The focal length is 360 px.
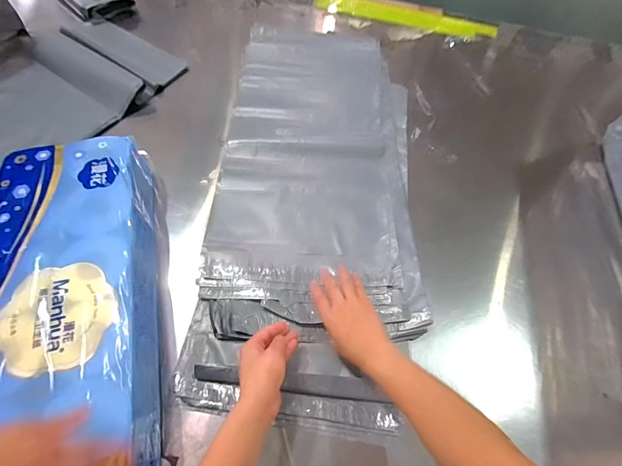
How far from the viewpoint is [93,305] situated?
469mm

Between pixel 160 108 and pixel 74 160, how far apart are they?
316 mm

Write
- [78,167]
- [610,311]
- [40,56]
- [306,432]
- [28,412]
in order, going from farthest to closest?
[40,56]
[610,311]
[78,167]
[306,432]
[28,412]

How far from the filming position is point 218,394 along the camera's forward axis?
525 millimetres

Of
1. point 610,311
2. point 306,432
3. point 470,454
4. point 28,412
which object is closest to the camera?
point 470,454

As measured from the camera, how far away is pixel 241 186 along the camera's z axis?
2.254ft

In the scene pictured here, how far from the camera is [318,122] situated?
0.806 m

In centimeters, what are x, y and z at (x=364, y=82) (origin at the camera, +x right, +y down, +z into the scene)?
(12.6, -35.6, 84.1)

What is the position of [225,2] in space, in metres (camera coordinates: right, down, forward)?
(-0.241, -0.651, 1.004)

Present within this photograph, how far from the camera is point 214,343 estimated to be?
55.5 cm

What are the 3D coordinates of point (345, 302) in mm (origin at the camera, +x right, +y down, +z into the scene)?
(51, 102, 518)

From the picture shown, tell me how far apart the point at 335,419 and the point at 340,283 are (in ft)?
0.634

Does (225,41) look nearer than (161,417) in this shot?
No

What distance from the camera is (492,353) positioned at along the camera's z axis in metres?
0.646

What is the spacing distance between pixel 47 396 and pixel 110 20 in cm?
94.0

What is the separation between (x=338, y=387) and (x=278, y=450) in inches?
4.64

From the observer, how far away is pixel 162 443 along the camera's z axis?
48.9 cm

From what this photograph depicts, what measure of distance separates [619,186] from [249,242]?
30.02 inches

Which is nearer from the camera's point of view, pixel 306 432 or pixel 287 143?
pixel 306 432

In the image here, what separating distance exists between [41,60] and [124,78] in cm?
24.1

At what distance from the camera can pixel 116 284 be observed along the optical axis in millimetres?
481

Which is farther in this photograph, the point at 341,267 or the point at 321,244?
the point at 321,244

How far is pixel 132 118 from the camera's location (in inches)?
31.33
